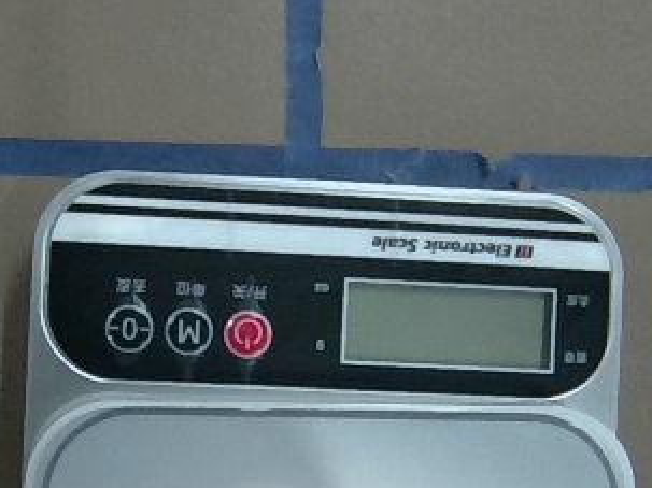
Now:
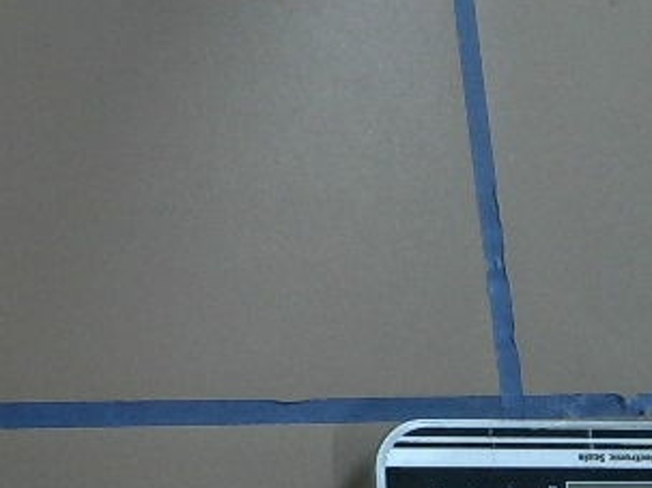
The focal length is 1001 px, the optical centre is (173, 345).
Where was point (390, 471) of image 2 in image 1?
[58, 248]
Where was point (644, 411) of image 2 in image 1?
[518, 181]
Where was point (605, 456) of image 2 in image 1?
[418, 243]
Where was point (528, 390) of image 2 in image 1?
[330, 139]
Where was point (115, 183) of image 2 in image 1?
out of view
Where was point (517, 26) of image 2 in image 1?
out of view
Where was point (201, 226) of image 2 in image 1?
out of view
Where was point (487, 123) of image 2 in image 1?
out of view
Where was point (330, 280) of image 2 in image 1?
out of view
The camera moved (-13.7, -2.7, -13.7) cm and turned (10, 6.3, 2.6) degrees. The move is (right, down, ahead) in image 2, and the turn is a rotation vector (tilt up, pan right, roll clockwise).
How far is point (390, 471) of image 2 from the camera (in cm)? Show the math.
Same point in image 1: (58, 248)
Lens distortion: small
Corrected for the turn = (58, 248) rotated by (-10, -6.3, -2.6) degrees = (-56, 431)
Disparity in x = -56 - 390 = -446 px
Pixels from centre = -56 - 173 = -229 px
Depth = (focal length · move right - pixels from centre · move ahead) / disparity = (1001 · (-13.7) - (-229) · (-13.7)) / (-446) = (-13713.7 - 3137.3) / (-446) = -16851 / (-446) = 37.8 cm
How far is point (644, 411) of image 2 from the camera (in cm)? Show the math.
Same point in image 1: (518, 181)
Lens distortion: small
Corrected for the turn = (518, 181) rotated by (-10, -6.3, -2.6) degrees = (391, 347)
Disparity in x = 391 - 644 = -253 px
Pixels from centre = 391 - 173 = 218 px
Depth = (focal length · move right - pixels from centre · move ahead) / disparity = (1001 · (-13.7) - 218 · (-13.7)) / (-253) = (-13713.7 - (-2986.6)) / (-253) = -10727.1 / (-253) = 42.4 cm
